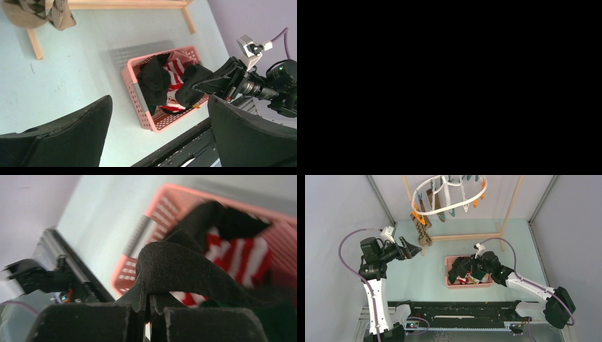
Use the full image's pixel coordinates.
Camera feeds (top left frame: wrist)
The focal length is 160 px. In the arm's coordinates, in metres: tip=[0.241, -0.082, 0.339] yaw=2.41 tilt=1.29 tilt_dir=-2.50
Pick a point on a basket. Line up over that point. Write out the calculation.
Basket: pixel (142, 101)
Spot straight below the gripper: (88, 123)
Offset right in the image ≈ 0.108 m
Offset up in the image ≈ 0.055 m
Image right, in the arm's axes = (cos(yaw), sin(yaw)) = (cos(2.41), sin(2.41)) = (-0.744, 0.668)
Image up, in the arm's axes = (-sin(yaw), cos(yaw)) = (-0.668, -0.744)
Move = offset right × image right + offset up × image up = 0.108 × (-0.744, 0.668) + 0.055 × (-0.668, -0.744) = (-0.117, 0.031) m
Goal = tip + move = (0.241, -0.082) + (-0.117, 0.031) = (0.124, -0.051) m
Distance to move = √((-0.117)² + 0.031²) = 0.121 m
Lined up to begin with (within 0.02 m)? 0.121 ≥ 0.02, so no
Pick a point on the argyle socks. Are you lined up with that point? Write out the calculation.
Argyle socks: pixel (26, 6)
Spot straight below the gripper: (88, 123)
Offset right in the image ≈ -0.160 m
Offset up in the image ≈ 0.203 m
Image right, in the arm's axes = (cos(yaw), sin(yaw)) = (cos(2.41), sin(2.41)) = (-0.744, 0.668)
Image up, in the arm's axes = (-sin(yaw), cos(yaw)) = (-0.668, -0.744)
Move = offset right × image right + offset up × image up = -0.160 × (-0.744, 0.668) + 0.203 × (-0.668, -0.744) = (-0.017, -0.258) m
Goal = tip + move = (0.241, -0.082) + (-0.017, -0.258) = (0.224, -0.340) m
Distance to move = √((-0.017)² + (-0.258)²) = 0.259 m
Lined up (within 0.02 m)? 0.259 ≥ 0.02, so no
